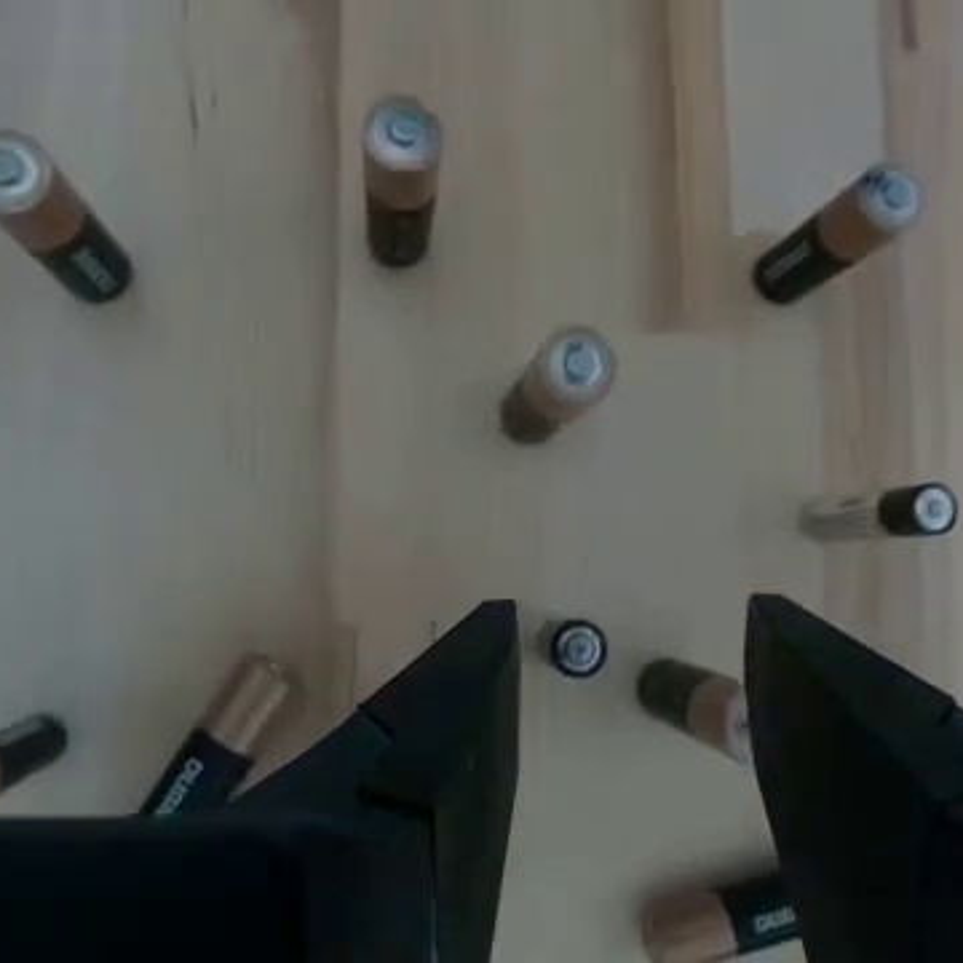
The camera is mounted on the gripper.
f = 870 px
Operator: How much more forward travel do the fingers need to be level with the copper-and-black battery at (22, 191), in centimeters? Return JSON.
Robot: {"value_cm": 4.7}
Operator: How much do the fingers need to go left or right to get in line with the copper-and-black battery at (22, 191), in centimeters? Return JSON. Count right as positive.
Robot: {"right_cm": -9.0}
